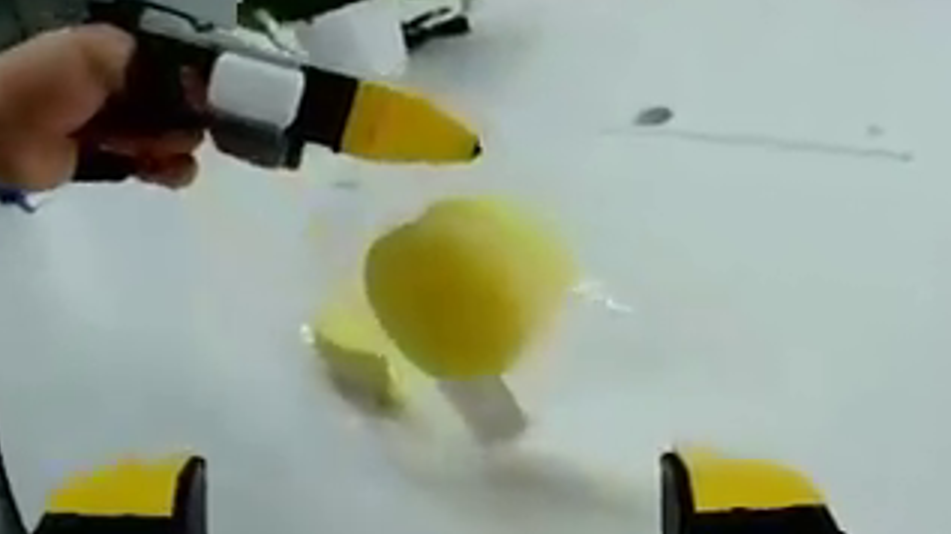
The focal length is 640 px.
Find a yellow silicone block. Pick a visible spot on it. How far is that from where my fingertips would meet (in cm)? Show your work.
Where the fingertips would meet: at (485, 444), depth ~ 12.8 cm
Yellow silicone block: at (469, 286), depth ~ 24.3 cm
Ahead = object depth - fingertip depth = 24.3 - 12.8 = 11.5 cm
Right of the fingertips ~ 0.3 cm
Down from the fingertips ~ -1.6 cm
Straight-line distance = sqrt(ahead**2 + right**2 + down**2) = sqrt(11.5**2 + 0.3**2 + (-1.6)**2) = 11.6 cm
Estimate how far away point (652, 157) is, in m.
0.513
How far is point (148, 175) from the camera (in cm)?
26.4
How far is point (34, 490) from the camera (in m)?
0.342
